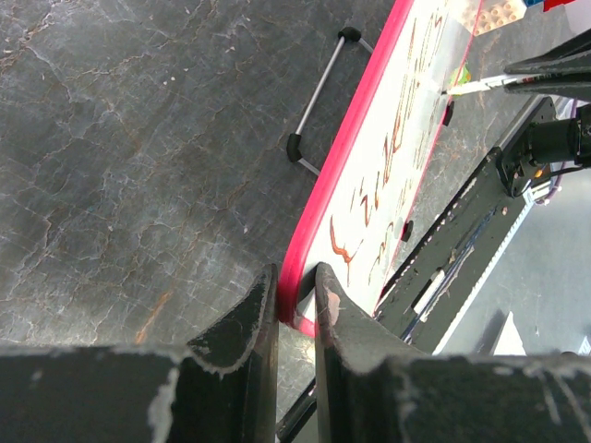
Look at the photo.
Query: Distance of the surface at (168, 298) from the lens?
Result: 0.307 m from the camera.
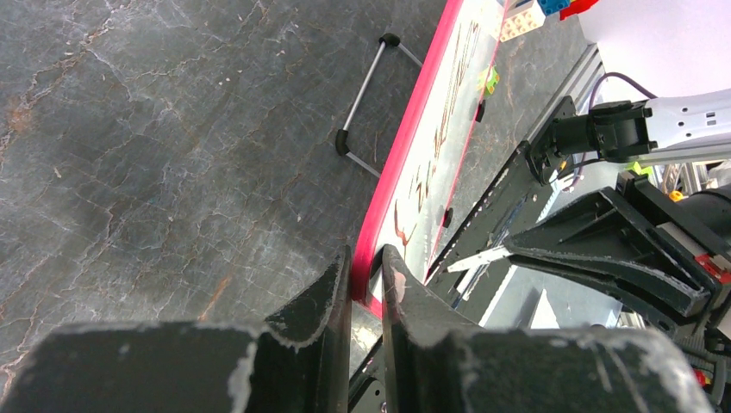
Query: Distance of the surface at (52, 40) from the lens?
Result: 0.238 m from the camera.
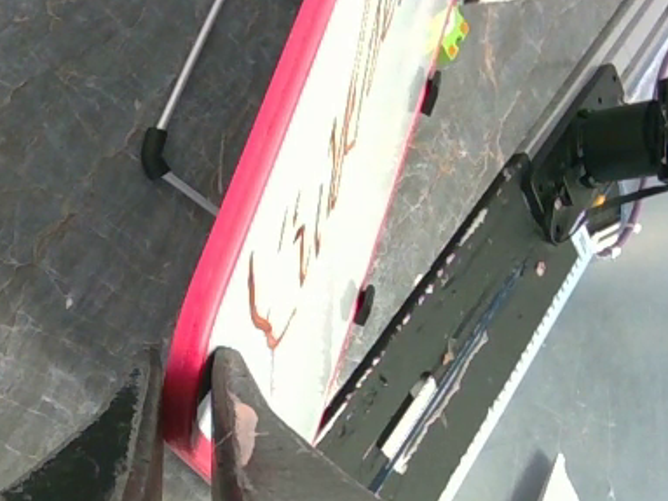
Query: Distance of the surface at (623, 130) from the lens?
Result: 0.663 m from the camera.
